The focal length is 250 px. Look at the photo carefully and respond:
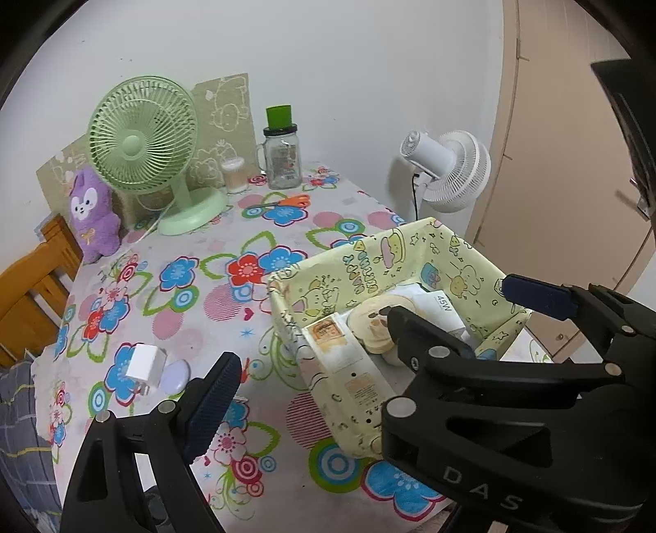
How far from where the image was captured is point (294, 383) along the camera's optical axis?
0.238 m

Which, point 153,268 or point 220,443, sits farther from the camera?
point 153,268

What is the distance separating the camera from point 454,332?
235mm

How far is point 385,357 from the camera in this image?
234 millimetres

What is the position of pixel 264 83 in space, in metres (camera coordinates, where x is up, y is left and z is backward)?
(0.479, 0.157, -0.436)

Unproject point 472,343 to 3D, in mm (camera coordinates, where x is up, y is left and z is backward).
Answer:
(-63, -158, -244)

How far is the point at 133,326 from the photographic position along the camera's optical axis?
281 mm

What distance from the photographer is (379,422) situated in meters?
0.184

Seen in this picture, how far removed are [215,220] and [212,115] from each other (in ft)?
0.886

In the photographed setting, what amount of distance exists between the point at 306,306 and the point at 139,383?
0.233 metres

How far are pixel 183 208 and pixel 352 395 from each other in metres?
0.485

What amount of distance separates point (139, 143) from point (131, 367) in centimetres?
31.5

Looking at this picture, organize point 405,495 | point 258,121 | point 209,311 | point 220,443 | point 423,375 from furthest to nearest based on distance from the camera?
point 258,121, point 209,311, point 220,443, point 405,495, point 423,375

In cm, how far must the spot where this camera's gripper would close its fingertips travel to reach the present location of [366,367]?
10.1

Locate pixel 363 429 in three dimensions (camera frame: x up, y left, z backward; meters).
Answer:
(-0.079, -0.018, -0.124)

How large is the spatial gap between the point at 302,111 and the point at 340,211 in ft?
1.105

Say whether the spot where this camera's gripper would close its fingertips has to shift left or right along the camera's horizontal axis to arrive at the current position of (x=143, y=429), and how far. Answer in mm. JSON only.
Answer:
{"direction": "left", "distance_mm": 62}

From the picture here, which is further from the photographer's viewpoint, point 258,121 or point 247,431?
point 258,121

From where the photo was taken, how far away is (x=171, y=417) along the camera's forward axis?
63 millimetres

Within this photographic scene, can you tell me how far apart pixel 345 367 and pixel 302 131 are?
1.982 ft

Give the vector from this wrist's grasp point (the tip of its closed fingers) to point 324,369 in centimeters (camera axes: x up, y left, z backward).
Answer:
(-1.6, 0.4, -2.0)

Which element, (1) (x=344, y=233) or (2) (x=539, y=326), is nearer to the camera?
(1) (x=344, y=233)

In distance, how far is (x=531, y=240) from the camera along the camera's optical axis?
85.3 cm

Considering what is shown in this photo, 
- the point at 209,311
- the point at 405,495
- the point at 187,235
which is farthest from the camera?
the point at 187,235

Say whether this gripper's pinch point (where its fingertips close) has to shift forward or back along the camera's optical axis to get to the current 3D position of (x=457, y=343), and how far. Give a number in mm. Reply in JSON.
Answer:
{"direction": "back", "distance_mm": 55}

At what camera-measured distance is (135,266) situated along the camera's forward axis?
370 millimetres

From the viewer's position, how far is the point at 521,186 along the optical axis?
81.2cm
